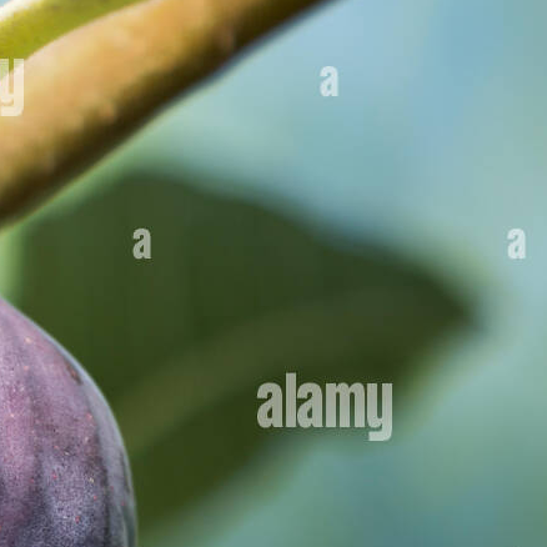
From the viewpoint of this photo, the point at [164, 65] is 27.1 cm away.
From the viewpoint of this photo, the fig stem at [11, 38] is 22.6 cm away.
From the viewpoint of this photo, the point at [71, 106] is 26.7 cm away.
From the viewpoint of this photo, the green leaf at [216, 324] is 39.0 cm away.
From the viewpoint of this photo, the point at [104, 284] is 39.2 cm away.
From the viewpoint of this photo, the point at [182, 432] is 38.8 cm away.
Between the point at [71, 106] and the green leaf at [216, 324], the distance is 13.1 cm.
